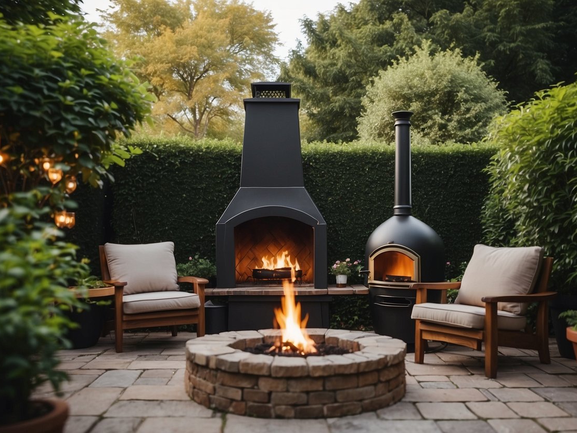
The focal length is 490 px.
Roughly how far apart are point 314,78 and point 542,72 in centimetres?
612

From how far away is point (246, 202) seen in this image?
524 cm

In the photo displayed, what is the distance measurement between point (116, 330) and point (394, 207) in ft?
9.66

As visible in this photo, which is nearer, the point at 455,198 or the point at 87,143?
the point at 87,143

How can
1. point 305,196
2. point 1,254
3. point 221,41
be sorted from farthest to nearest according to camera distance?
point 221,41 → point 305,196 → point 1,254

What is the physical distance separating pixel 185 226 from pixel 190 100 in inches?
385

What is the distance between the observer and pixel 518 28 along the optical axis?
479 inches

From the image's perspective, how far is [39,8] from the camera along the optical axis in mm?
4203

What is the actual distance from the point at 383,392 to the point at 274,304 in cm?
232

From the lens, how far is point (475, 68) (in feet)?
34.2

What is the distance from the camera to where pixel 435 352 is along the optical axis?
442 centimetres

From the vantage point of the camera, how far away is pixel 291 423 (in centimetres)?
252

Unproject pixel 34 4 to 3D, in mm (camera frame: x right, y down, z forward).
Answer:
(-2174, -1807, 4184)

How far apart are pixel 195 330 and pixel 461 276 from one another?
10.2 ft

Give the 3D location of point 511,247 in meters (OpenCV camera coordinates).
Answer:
(1.91, 0.27, 4.14)

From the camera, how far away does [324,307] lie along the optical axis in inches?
200

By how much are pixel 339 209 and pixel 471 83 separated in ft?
19.1

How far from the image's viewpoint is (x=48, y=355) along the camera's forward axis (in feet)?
5.77

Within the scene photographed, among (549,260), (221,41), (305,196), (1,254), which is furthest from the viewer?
(221,41)

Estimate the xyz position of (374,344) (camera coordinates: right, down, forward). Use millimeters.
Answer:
(560, 836, 3166)

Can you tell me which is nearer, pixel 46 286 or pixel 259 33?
pixel 46 286

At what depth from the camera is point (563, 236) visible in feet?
13.8

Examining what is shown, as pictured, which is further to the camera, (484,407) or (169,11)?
(169,11)
